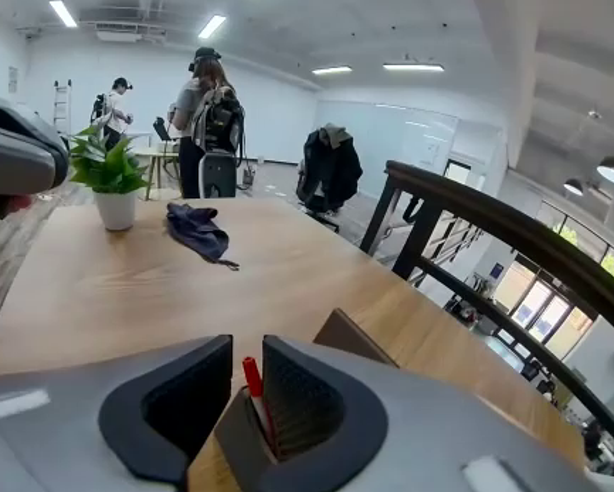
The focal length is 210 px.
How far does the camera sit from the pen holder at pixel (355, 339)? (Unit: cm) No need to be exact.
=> 13
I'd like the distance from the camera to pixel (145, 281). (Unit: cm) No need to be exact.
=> 28
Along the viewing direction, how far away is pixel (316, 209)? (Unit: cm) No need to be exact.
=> 221
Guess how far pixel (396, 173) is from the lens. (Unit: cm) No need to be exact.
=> 62
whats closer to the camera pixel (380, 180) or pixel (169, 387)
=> pixel (169, 387)
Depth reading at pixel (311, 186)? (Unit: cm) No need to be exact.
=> 210
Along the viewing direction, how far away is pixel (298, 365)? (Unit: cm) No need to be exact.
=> 8
